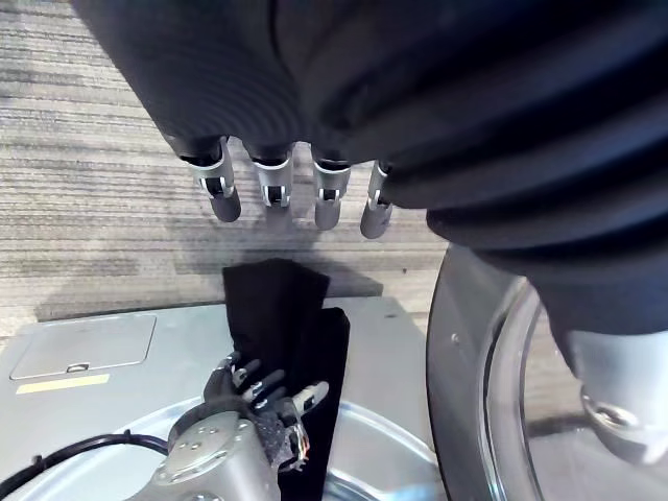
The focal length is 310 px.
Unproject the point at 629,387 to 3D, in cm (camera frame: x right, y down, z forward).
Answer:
(6.3, 2.8, 6.9)

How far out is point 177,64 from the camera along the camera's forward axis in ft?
0.200

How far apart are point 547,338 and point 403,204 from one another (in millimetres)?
158

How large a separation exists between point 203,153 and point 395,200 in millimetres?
73

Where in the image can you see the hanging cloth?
(282, 312)

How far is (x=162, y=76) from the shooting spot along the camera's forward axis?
64 mm

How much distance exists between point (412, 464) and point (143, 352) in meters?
0.324

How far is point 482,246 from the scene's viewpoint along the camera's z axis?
71 millimetres

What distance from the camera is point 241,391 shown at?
30.5 centimetres

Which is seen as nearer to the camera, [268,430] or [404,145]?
[404,145]

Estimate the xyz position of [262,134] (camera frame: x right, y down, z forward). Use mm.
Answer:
(-20, -32, 79)

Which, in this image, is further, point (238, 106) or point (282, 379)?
point (282, 379)

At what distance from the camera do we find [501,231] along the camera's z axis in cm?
6.4

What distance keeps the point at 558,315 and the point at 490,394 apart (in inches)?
5.47

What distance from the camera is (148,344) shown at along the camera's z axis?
15.29 inches

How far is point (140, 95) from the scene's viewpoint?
0.239 ft

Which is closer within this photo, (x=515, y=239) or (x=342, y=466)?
(x=515, y=239)

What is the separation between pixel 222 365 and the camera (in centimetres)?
33.3
